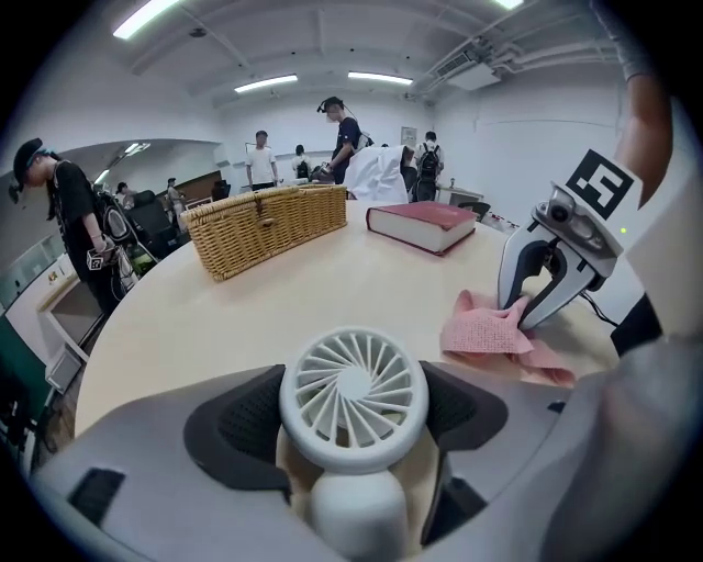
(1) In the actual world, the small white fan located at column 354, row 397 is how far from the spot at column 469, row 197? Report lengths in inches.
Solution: 151.9in.
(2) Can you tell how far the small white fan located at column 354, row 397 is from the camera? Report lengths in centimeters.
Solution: 7.5cm.
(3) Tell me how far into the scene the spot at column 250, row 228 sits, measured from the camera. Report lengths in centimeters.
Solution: 20.8cm.
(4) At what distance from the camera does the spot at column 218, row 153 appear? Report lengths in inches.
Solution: 119.5in.
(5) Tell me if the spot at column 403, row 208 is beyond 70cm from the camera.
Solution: No.
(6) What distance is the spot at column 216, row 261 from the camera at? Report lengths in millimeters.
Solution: 187mm.
